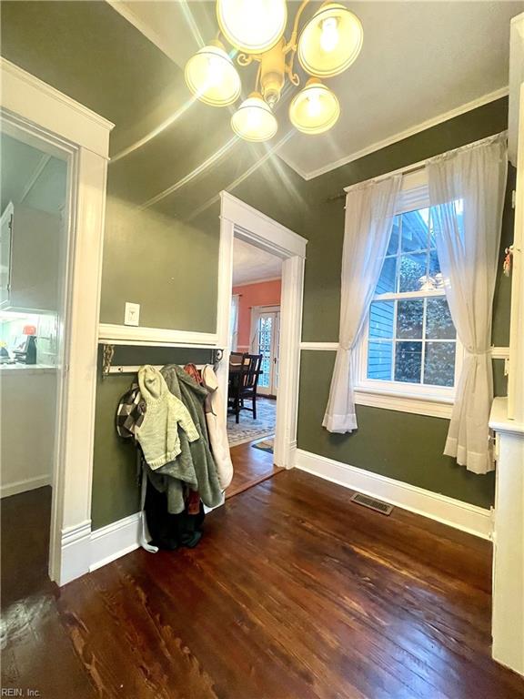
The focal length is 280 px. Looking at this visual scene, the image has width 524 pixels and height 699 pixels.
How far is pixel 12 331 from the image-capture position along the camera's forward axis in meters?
2.92

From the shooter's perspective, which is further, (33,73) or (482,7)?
(482,7)

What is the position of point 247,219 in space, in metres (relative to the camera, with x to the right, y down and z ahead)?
(-0.11, -1.00, 2.18)

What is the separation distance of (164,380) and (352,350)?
160 centimetres

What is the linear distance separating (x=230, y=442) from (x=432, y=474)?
2071mm

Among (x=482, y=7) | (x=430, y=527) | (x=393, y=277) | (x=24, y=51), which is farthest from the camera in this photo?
(x=393, y=277)

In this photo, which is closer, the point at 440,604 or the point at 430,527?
the point at 440,604

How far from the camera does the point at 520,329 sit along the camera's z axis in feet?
3.60

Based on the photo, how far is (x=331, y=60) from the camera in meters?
1.09

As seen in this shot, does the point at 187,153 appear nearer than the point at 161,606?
No

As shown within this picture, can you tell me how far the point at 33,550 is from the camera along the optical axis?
1.51 meters

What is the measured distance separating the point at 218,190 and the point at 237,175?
0.26 m

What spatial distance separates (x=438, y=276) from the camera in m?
2.13

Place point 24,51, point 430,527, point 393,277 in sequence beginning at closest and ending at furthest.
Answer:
point 24,51
point 430,527
point 393,277

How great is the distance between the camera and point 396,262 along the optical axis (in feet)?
7.73

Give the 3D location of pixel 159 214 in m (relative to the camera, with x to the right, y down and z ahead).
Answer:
(-0.59, -0.78, 1.64)

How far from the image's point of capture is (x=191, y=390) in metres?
1.62

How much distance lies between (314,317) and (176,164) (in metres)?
1.67

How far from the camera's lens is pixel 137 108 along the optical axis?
1.52 meters

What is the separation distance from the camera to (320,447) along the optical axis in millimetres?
2629

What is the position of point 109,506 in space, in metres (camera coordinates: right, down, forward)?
(-0.80, 0.83, 1.49)

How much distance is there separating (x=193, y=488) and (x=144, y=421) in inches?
17.2

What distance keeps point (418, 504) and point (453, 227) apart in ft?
6.46
